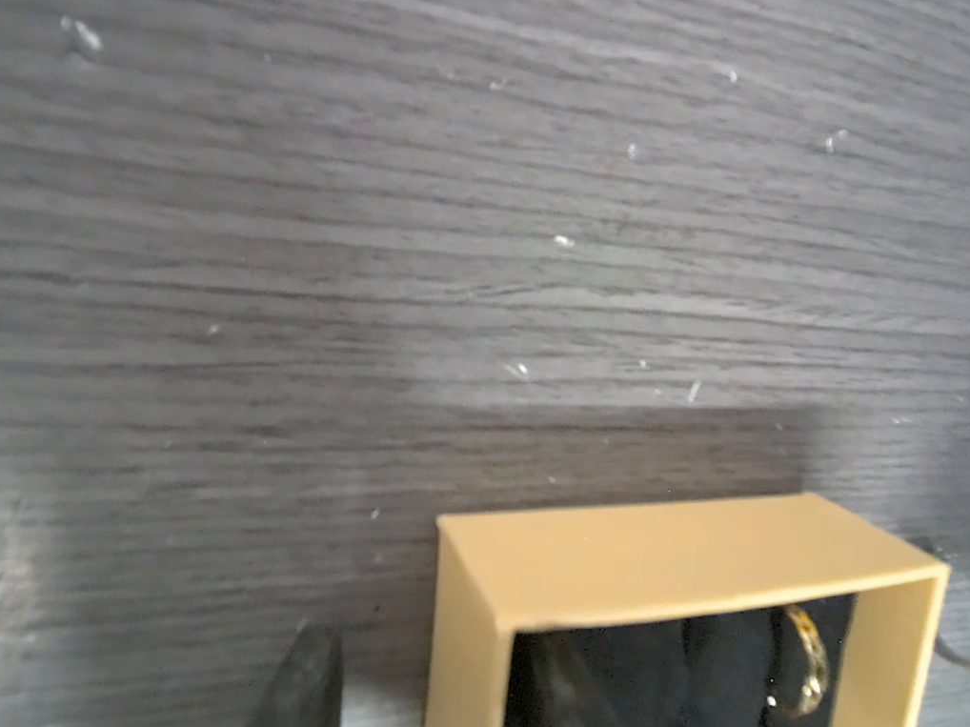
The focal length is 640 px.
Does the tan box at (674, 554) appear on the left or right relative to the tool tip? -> The tan box at (674, 554)? right.
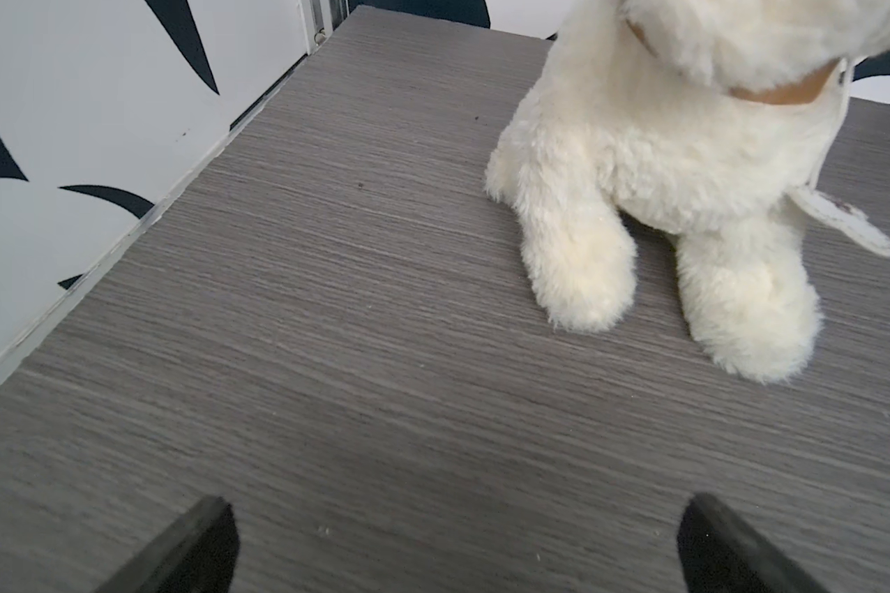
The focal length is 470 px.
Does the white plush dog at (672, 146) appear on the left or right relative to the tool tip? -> The white plush dog at (672, 146)? right.
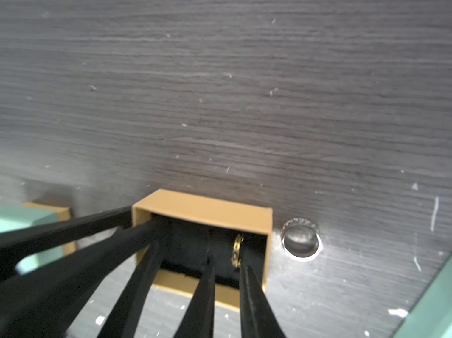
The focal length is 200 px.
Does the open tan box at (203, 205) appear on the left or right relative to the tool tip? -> The open tan box at (203, 205)? left.
